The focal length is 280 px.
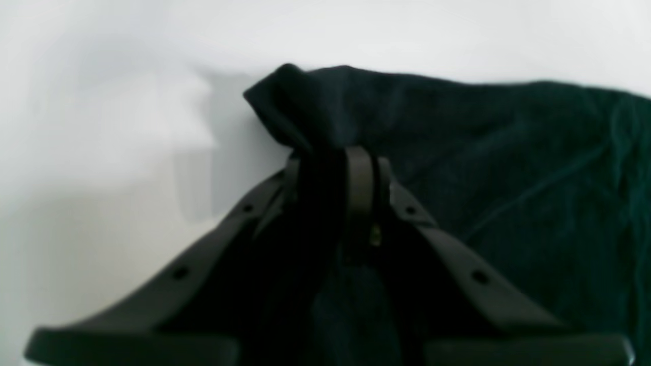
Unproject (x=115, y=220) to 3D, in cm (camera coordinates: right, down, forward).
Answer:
(-8.3, 1.3, 10.6)

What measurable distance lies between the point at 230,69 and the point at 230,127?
2.8cm

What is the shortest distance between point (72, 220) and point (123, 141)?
3.5 cm

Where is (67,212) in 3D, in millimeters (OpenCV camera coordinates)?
(-100, 10, 103)

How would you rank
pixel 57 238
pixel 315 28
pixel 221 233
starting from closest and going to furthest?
pixel 221 233 < pixel 57 238 < pixel 315 28

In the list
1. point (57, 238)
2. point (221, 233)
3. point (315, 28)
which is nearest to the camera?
point (221, 233)

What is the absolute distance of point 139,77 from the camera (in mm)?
116

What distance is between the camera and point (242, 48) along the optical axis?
12.9 cm

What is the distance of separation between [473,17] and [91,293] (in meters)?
0.243

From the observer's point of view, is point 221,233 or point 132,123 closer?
point 221,233

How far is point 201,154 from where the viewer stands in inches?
4.58

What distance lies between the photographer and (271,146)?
12.1 centimetres

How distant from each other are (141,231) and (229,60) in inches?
3.24

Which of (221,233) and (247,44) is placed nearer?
(221,233)

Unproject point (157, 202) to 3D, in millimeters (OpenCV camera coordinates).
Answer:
(-69, 6, 110)

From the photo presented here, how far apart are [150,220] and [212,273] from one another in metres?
0.064

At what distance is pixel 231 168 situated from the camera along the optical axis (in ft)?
0.388

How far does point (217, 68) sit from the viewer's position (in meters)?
0.124

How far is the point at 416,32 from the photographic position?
161 millimetres

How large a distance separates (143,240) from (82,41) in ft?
0.289

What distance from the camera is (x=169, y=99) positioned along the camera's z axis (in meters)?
0.117

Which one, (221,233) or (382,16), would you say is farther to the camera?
(382,16)

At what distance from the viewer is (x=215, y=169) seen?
0.117m
